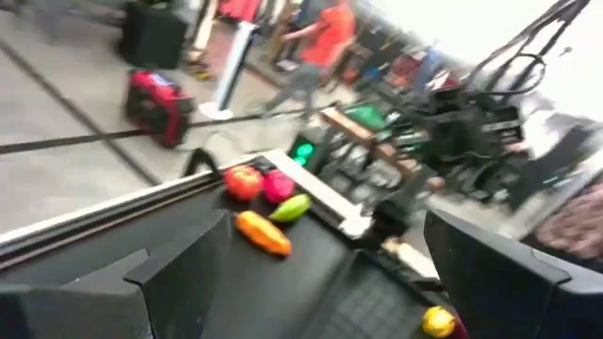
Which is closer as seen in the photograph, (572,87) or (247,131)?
(247,131)

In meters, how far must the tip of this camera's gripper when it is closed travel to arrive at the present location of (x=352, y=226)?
0.696

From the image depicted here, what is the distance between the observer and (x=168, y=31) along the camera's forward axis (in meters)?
3.107

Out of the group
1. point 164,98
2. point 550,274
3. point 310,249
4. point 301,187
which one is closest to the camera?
point 550,274

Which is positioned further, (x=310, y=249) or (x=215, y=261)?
(x=310, y=249)

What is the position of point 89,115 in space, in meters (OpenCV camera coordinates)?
(-1.504, -0.399, 2.120)

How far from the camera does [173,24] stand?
122.02 inches

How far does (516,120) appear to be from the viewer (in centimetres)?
44.7

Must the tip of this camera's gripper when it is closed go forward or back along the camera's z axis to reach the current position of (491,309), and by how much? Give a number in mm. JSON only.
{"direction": "back", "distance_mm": 34}

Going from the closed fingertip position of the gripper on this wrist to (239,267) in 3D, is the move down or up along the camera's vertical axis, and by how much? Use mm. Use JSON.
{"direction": "down", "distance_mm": 148}

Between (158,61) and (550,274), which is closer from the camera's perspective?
(550,274)

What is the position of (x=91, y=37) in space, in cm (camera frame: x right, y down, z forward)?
(-224.6, -143.4, 320.3)

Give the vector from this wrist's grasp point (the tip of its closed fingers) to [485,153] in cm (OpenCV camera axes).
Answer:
(26.7, -4.8, 35.1)

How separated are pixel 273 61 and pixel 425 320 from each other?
5250mm

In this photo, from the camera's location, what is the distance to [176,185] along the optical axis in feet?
2.009

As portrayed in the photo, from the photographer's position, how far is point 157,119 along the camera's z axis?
6.943 ft

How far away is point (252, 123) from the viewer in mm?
3330

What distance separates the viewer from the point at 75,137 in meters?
1.869

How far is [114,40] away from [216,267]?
13.902 ft

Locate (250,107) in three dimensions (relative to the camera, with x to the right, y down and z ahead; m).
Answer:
(-0.643, -0.777, 3.685)

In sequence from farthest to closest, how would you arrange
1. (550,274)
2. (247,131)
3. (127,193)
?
(247,131)
(127,193)
(550,274)

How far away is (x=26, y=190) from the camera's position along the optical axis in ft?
4.657

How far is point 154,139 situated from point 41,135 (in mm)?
632

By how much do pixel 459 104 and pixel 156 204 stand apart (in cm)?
55.0

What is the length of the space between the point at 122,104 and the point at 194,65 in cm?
159.9

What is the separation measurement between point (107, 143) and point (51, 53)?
1.358 meters

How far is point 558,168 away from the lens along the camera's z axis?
4.101 m
